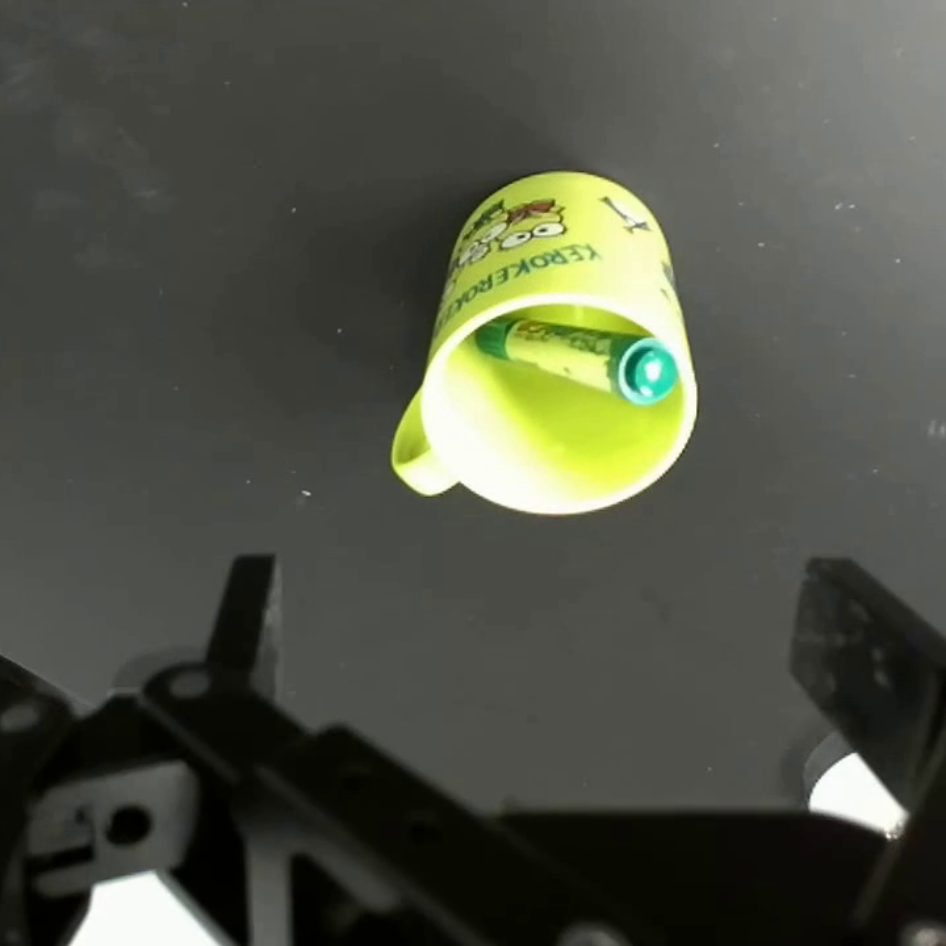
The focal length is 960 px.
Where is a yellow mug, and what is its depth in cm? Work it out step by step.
Pixel: (543, 442)
Edge pixels: (519, 509), (621, 187)
Span in the image = sqrt((621 - 519)**2 + (509 - 187)**2) = 338 px
Actual span ~ 12.2 cm
Depth = focal length * actual span / span in the image = 960 * 12.2 / 338 = 34.7 cm
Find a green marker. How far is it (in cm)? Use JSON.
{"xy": [618, 363], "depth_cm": 28.4}
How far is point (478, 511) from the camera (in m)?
0.472
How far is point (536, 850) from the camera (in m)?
0.081
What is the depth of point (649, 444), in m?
0.321
